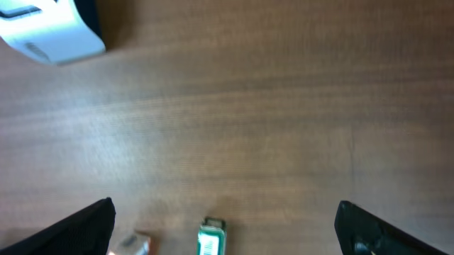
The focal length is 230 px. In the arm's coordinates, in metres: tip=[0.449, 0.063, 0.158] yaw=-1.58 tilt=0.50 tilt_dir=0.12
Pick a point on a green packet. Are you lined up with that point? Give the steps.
Green packet: pixel (211, 229)
Going straight down, the gripper lands at: (235, 167)
Gap right in the picture ≈ -0.022 m
Gap up in the picture ≈ -0.060 m
Picture right, in the arm's axes = (cos(yaw), sin(yaw)) = (cos(-1.58), sin(-1.58)) = (-0.009, -1.000)
Picture up, in the arm's axes = (-sin(yaw), cos(yaw)) = (1.000, -0.009)
Move = gap right × picture right + gap up × picture up = -0.022 × (-0.009, -1.000) + (-0.060) × (1.000, -0.009) = (-0.060, 0.023) m
Target = tip + move = (0.449, 0.063) + (-0.060, 0.023) = (0.389, 0.086) m
Distance to move = √((-0.060)² + 0.023²) = 0.064 m
Lined up (within 0.02 m)? 0.064 ≥ 0.02, so no
